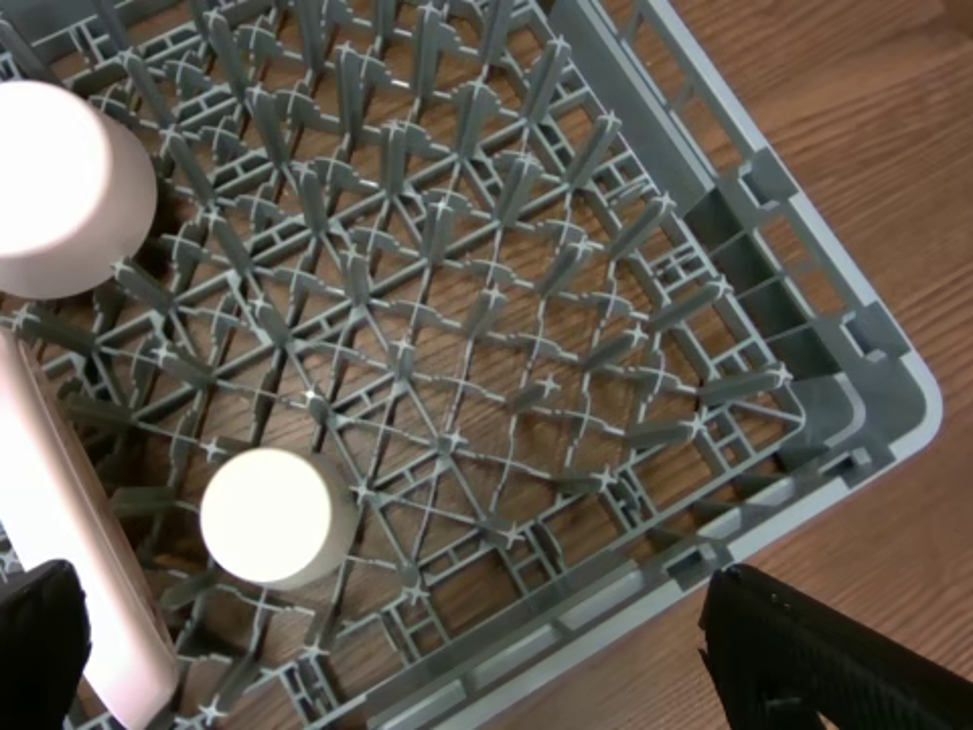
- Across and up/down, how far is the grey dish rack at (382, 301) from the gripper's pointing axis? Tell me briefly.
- Move 1.1cm left and 6.5cm down.
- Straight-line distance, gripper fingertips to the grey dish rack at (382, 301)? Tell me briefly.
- Around 32.4cm, I'd say.
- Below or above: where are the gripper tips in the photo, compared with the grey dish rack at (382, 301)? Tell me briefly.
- The gripper tips appear below the grey dish rack at (382, 301) in the photo.
